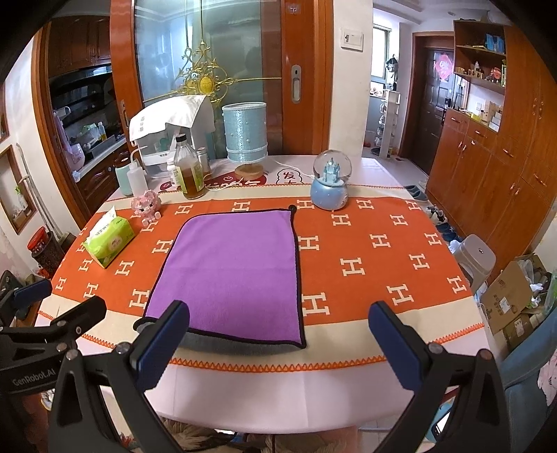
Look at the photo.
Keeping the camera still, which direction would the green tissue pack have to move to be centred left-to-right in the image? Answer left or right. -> right
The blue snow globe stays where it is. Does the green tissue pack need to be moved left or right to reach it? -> right
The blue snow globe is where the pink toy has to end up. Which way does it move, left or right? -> right
